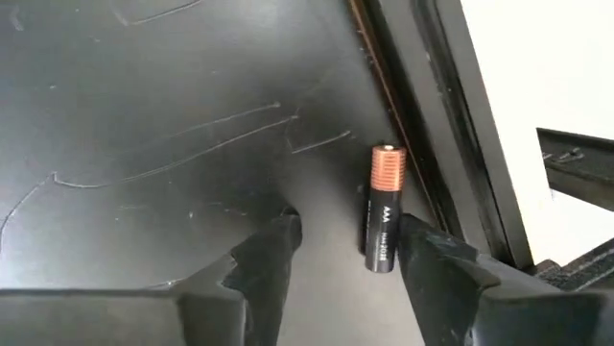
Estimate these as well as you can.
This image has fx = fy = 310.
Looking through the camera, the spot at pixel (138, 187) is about 3.6 inches away.
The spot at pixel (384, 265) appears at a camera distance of 4.1 inches.
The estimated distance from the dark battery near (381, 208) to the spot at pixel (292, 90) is 1.8 inches.
